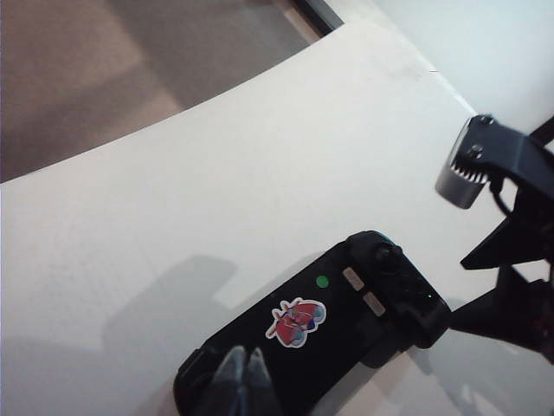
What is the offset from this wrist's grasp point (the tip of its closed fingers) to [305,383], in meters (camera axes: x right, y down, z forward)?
(0.024, 0.083, 0.180)

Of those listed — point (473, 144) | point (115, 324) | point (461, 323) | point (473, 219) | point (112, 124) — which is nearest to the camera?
point (473, 144)

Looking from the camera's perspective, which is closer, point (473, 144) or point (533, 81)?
point (473, 144)

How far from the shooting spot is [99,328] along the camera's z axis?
28.2cm

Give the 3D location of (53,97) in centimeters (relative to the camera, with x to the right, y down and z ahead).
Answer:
(-66.2, -32.0, 113.2)

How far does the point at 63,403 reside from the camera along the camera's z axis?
10.12 inches

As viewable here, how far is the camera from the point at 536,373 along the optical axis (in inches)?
14.29

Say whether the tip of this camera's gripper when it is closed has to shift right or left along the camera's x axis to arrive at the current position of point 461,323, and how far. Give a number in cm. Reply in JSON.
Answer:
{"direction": "right", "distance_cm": 12.7}

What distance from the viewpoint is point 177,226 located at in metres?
0.330

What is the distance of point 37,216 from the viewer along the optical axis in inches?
11.96

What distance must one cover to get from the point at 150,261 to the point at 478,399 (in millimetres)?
299

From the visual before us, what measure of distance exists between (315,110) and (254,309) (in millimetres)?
238

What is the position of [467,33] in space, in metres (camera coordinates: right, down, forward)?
(0.500, -0.480, 1.080)

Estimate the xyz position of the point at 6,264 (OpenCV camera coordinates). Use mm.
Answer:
(-200, 40, 284)

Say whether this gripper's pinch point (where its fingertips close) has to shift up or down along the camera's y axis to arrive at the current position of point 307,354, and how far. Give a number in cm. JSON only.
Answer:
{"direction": "down", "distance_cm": 6.7}

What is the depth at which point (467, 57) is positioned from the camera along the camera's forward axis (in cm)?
109.3

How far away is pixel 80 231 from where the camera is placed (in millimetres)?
308

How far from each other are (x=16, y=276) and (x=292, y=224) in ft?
0.710

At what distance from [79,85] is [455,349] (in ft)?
4.010

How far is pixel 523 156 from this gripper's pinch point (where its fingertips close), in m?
0.197

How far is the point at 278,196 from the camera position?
1.216 feet

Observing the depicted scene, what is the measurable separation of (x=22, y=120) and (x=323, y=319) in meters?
1.126

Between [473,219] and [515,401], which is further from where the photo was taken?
[473,219]

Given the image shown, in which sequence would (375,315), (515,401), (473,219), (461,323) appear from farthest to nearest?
(473,219) > (515,401) > (375,315) > (461,323)

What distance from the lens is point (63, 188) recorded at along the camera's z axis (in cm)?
31.9

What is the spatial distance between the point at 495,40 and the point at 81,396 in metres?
1.157

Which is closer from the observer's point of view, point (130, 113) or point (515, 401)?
point (515, 401)
